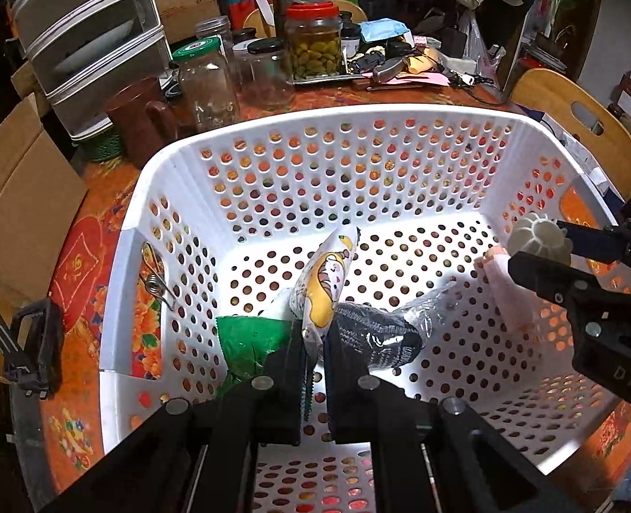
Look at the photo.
Operator: From this vantage point, how far off is the point at 193,297?
A: 0.18 m B: 0.25 m C: 0.36 m D: 0.12 m
Robot: A
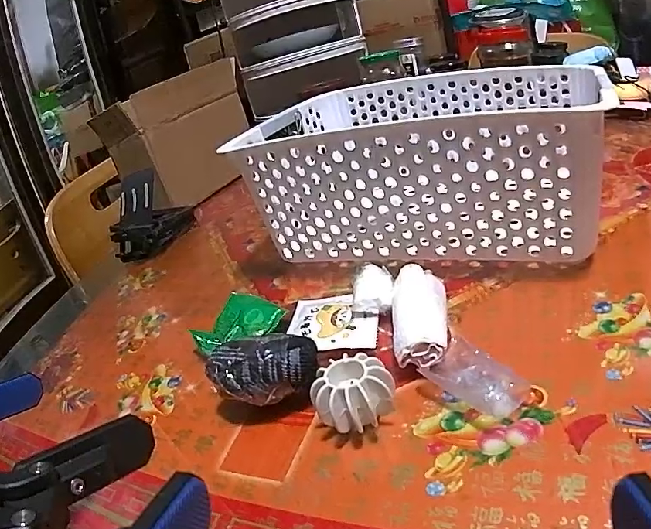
Operator: From this vantage point, how far off is the point at 566,264?
A: 0.69 m B: 0.32 m
Robot: B
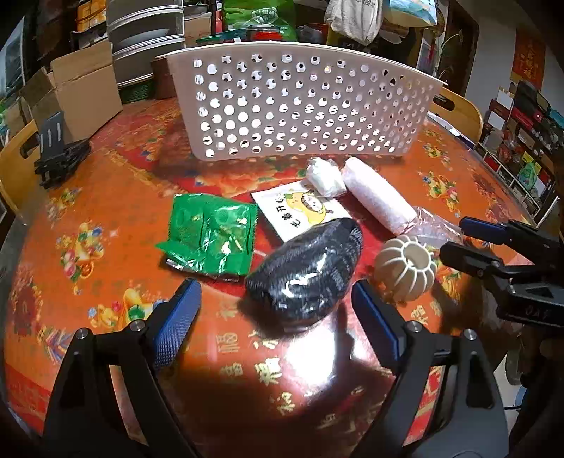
Operator: From this vantage point, how far off is the point at 235,133?
A: 0.88 m B: 0.40 m C: 0.19 m
Robot: C
